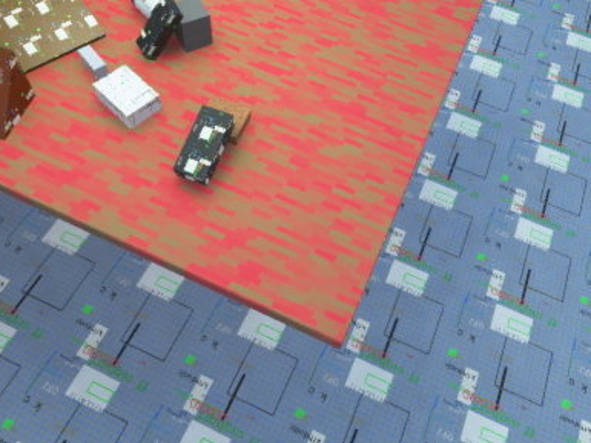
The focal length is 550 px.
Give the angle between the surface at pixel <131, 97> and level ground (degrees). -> 0
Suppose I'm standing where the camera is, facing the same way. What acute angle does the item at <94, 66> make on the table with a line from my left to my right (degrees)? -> 51
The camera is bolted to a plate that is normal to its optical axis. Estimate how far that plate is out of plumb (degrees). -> 62
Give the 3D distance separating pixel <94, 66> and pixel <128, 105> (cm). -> 10.7
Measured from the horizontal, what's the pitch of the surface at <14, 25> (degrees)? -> 22
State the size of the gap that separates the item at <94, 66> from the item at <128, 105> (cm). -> 2.8
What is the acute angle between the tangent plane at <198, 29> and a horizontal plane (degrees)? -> 90
